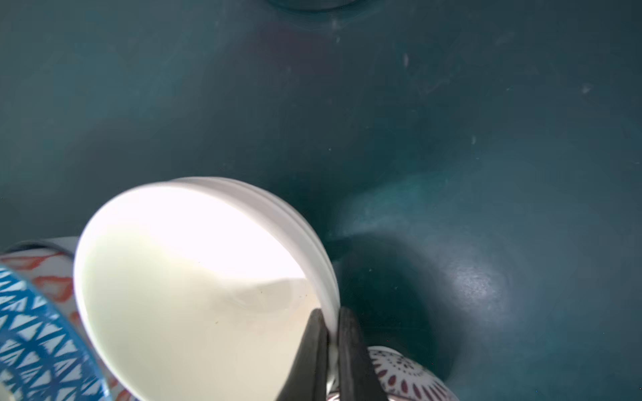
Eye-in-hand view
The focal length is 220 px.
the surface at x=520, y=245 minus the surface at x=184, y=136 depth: -3 cm
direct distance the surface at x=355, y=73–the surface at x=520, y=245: 13 cm
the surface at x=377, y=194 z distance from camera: 14 cm
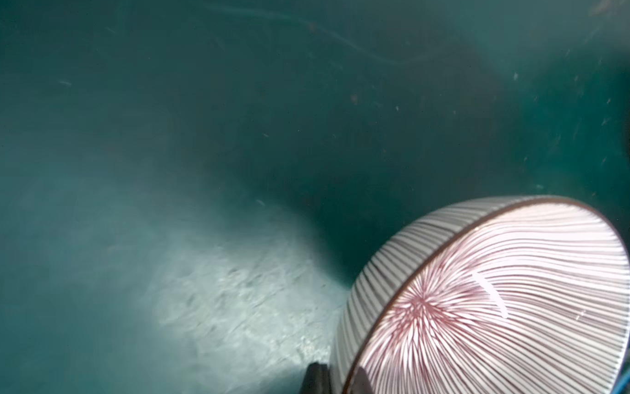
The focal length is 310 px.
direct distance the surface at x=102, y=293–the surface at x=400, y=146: 15 cm
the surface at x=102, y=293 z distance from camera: 14 cm
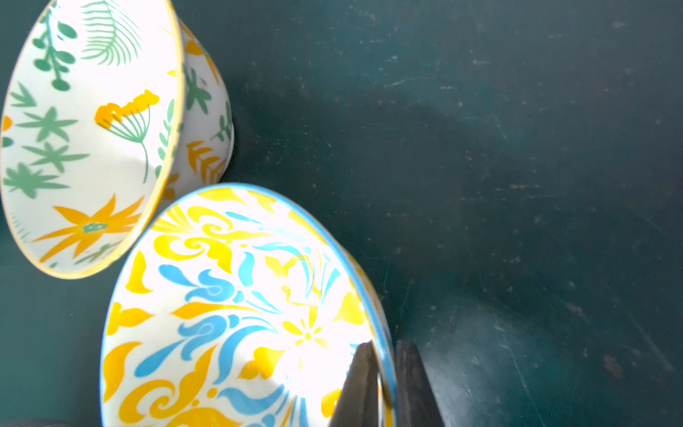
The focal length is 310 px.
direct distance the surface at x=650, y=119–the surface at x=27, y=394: 39 cm
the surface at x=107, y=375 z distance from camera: 13 cm
